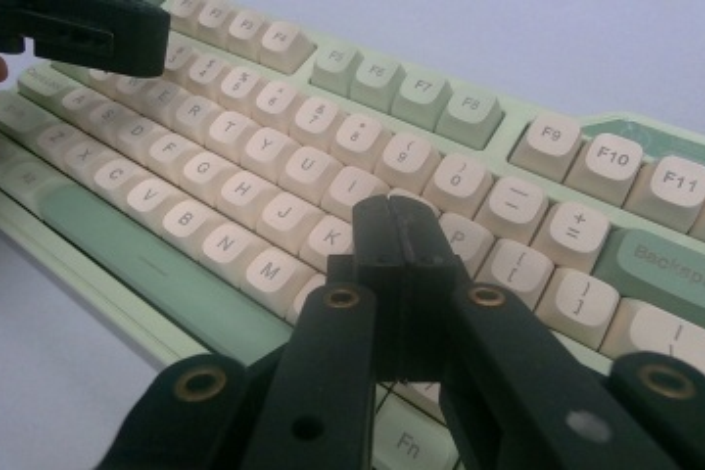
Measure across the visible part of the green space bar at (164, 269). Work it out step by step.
Physical span ≈ 1.7 cm
Edges: (146, 296), (177, 251)
Apparent span = √((177 − 146)² + (296 − 251)²) = 55 px
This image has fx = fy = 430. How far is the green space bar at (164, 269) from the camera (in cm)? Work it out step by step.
Depth = focal length × physical span ÷ apparent span = 430 × 1.7 ÷ 55 = 13.3 cm
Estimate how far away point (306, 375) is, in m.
0.050
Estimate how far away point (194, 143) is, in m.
0.161
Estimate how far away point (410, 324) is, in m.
0.069
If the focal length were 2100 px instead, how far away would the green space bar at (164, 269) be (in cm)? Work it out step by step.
Depth = focal length × physical span ÷ apparent span = 2100 × 1.7 ÷ 55 = 64.9 cm
